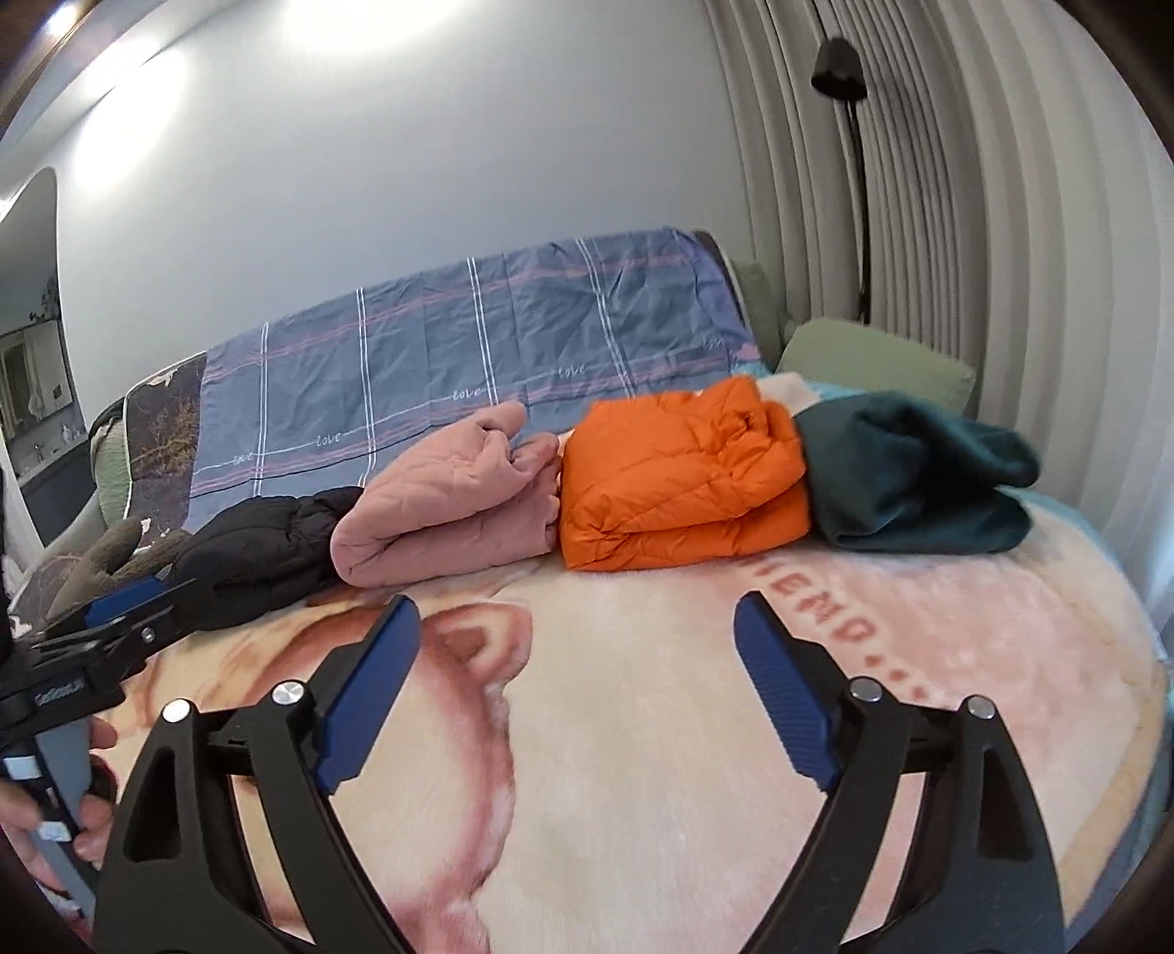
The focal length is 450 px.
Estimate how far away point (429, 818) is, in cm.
20.2
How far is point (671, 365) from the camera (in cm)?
104.7
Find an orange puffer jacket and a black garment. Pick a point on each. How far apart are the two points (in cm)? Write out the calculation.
Orange puffer jacket: at (666, 478), depth ≈ 38.3 cm
Black garment: at (263, 555), depth ≈ 37.8 cm
Gap in the image plane ≈ 41.0 cm
Depth gap = 38.3 - 37.8 = 0.5 cm
Distance = √(gap in the image plane² + depth gap²) = √(41.0² + 0.5²) = 41.0 cm
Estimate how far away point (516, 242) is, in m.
1.160
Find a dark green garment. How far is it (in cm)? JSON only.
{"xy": [902, 475], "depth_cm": 30.0}
